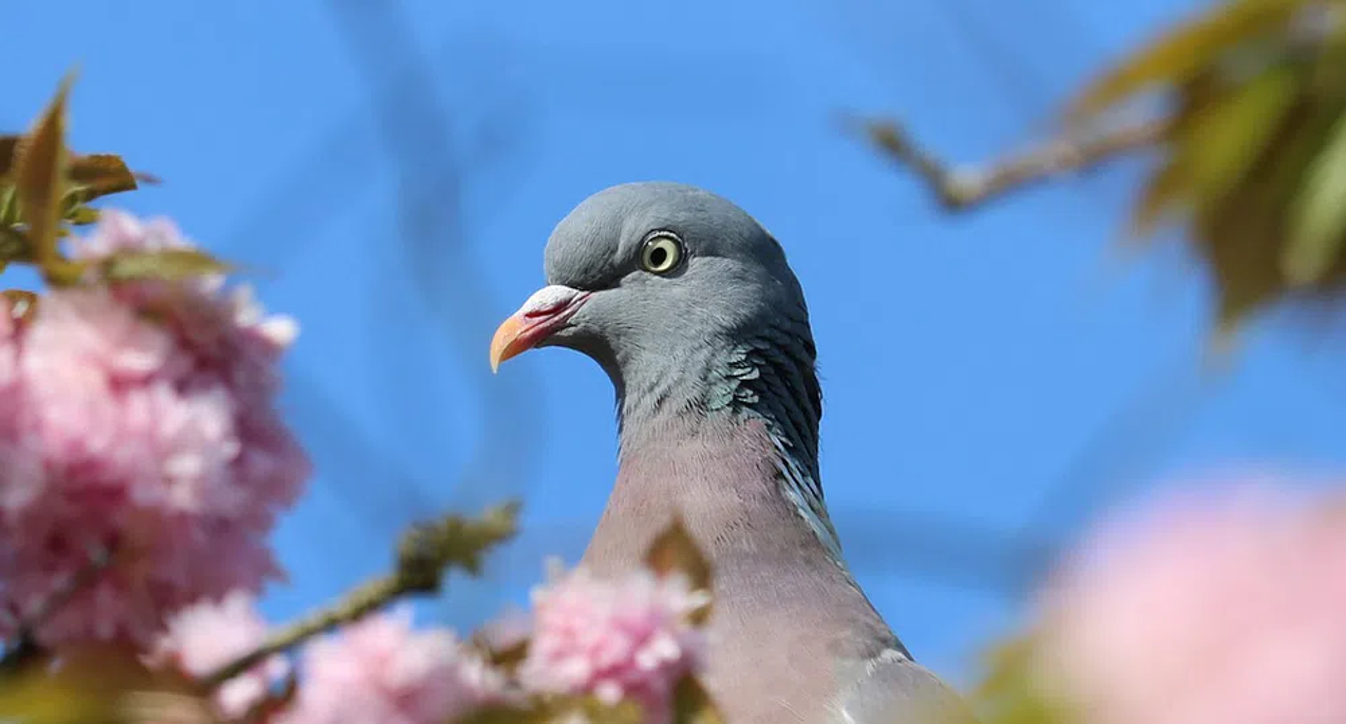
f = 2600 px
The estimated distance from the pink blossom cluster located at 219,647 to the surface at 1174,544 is 17.9 cm.
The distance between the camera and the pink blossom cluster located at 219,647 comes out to 48.3 cm.
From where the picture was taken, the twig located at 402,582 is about 48.0 cm away.
